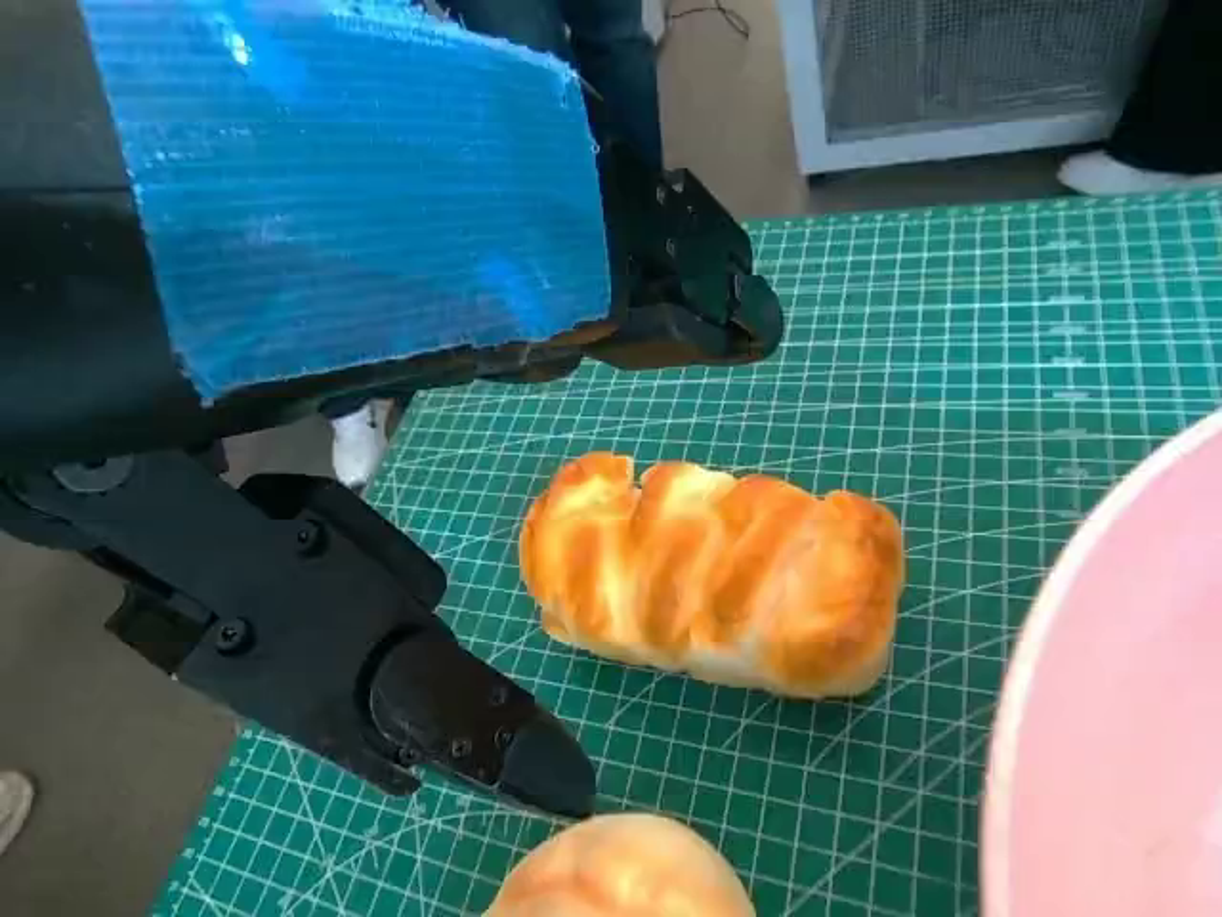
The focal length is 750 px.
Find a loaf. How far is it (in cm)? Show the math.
Position in the image: (716, 575)
Endpoints: (520, 540), (898, 608)
Size in the image = sqrt((898 - 520)^2 + (608 - 540)^2) = 384 px
Actual size: about 10.6 cm
Depth = focal length * actual size / size in the image = 750 * 10.6 / 384 = 20.7 cm
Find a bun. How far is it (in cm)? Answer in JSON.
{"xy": [621, 881], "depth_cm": 16.3}
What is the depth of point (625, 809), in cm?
21.1
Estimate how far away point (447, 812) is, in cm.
22.6
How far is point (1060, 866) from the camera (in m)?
0.12
